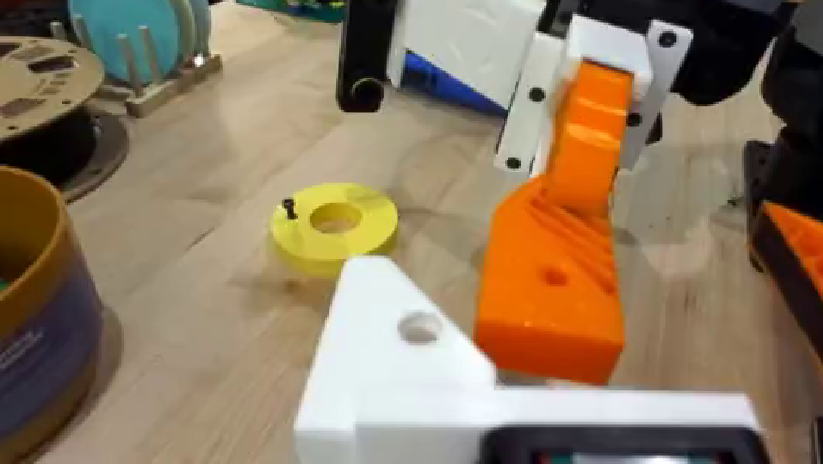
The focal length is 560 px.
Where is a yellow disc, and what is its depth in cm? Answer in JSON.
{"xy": [343, 228], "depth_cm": 42.2}
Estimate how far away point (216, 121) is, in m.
0.53
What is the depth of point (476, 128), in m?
0.57
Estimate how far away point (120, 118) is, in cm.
52.2
